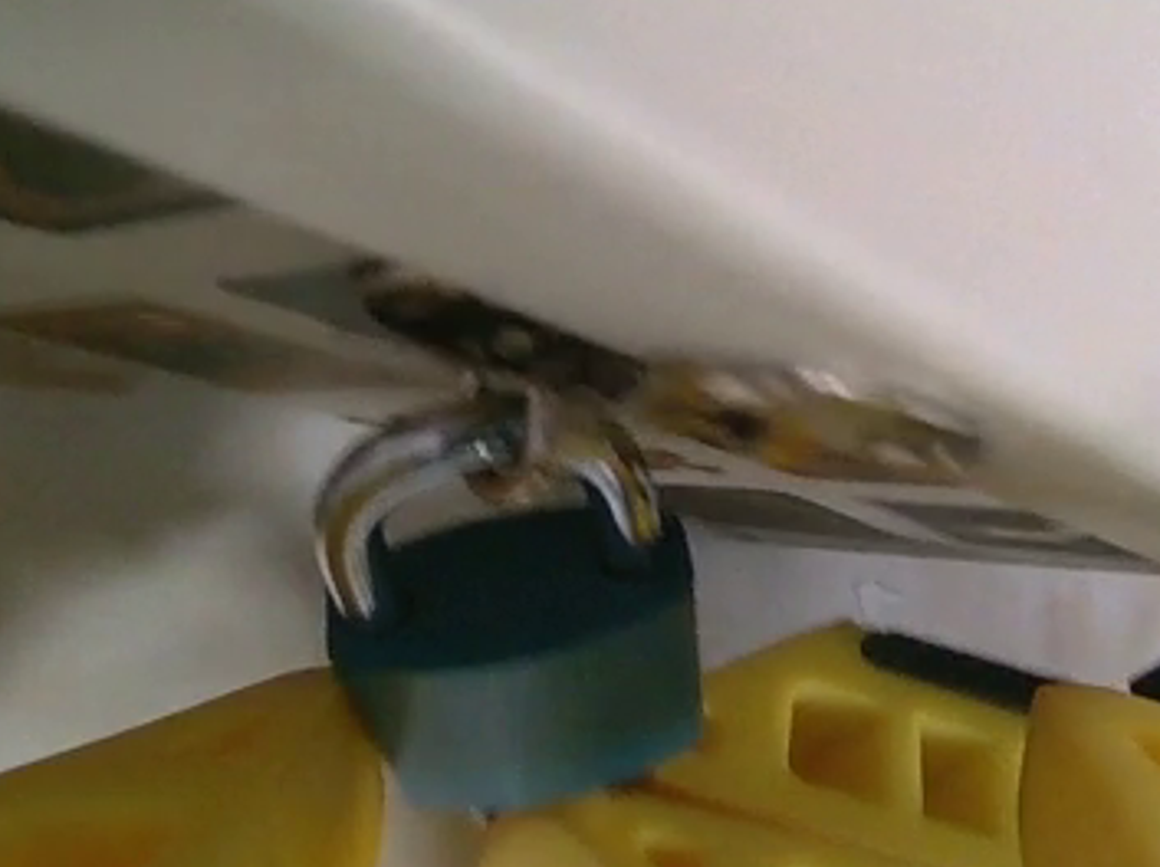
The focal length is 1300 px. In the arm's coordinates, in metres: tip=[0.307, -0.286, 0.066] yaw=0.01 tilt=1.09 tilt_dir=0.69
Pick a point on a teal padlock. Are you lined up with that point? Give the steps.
Teal padlock: at (514, 645)
Spot straight below the gripper: (686, 745)
Offset right in the image ≈ -0.017 m
Offset up in the image ≈ 0.008 m
Image right, in the arm's axes = (cos(yaw), sin(yaw)) = (cos(0.01), sin(0.01)) = (1.000, 0.010)
Image up, in the arm's axes = (-sin(yaw), cos(yaw)) = (-0.010, 1.000)
Move = offset right · image right + offset up · image up = -0.017 · (1.000, 0.010) + 0.008 · (-0.010, 1.000) = (-0.017, 0.008) m
New position = tip + move = (0.307, -0.286) + (-0.017, 0.008) = (0.290, -0.278) m
Distance to move = √((-0.017)² + 0.008²) = 0.019 m
Lined up (within 0.02 m)? 0.019 < 0.02, so yes
